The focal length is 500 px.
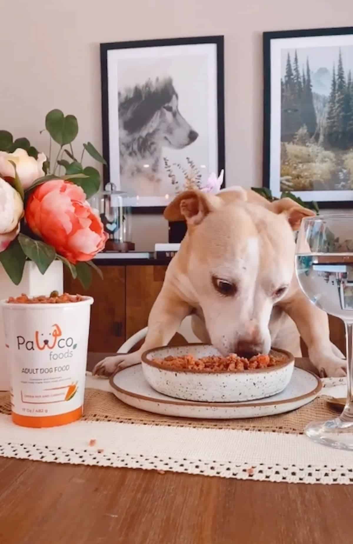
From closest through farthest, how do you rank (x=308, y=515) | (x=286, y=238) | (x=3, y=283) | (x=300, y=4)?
1. (x=308, y=515)
2. (x=3, y=283)
3. (x=286, y=238)
4. (x=300, y=4)

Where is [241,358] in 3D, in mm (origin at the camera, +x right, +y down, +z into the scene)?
(80, 106, 609)

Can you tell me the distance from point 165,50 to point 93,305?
3.73ft

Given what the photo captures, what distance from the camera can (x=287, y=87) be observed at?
6.81 feet

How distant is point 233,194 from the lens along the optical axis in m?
1.02

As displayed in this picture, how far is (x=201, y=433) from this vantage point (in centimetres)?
47

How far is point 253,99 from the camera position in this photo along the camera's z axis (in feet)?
6.91

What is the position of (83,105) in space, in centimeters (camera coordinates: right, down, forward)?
(-41, -74, 222)

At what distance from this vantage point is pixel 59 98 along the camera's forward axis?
224 cm

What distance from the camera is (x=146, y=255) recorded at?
188 cm

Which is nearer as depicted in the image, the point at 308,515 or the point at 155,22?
the point at 308,515

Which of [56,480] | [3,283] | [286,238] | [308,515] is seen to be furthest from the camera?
[286,238]

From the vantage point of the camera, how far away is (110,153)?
218 cm

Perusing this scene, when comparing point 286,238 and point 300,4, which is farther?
point 300,4

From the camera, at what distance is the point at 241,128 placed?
6.95 feet

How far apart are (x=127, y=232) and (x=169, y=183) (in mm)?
281

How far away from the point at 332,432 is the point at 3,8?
7.97 ft

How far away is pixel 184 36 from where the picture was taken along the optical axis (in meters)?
2.13

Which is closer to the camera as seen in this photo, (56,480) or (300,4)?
(56,480)

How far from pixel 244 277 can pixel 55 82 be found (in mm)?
1810

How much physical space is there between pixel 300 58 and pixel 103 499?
6.89 feet

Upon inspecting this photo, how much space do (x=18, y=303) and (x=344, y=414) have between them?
0.35 m

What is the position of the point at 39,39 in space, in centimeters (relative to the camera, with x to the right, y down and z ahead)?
(-62, -105, 224)
